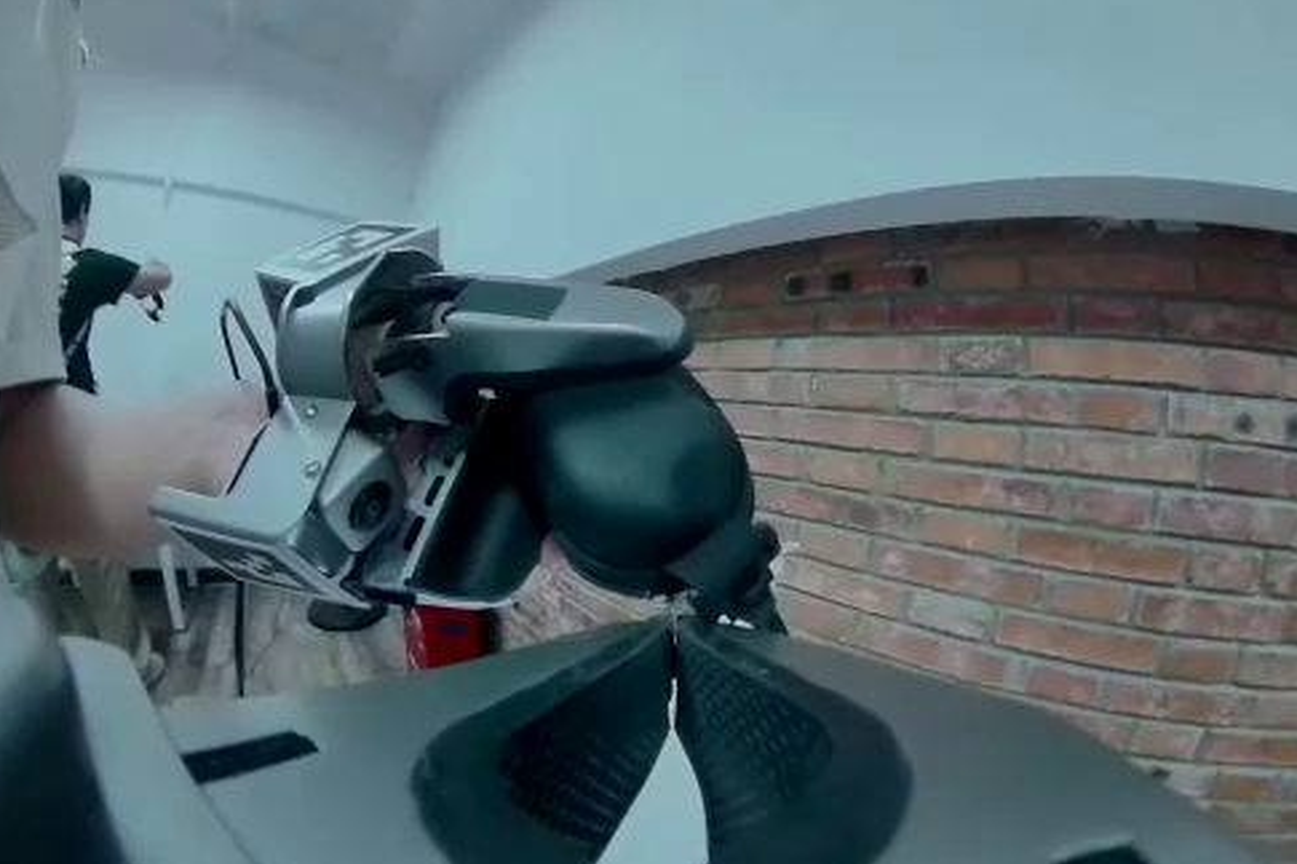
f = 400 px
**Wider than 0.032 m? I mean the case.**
yes

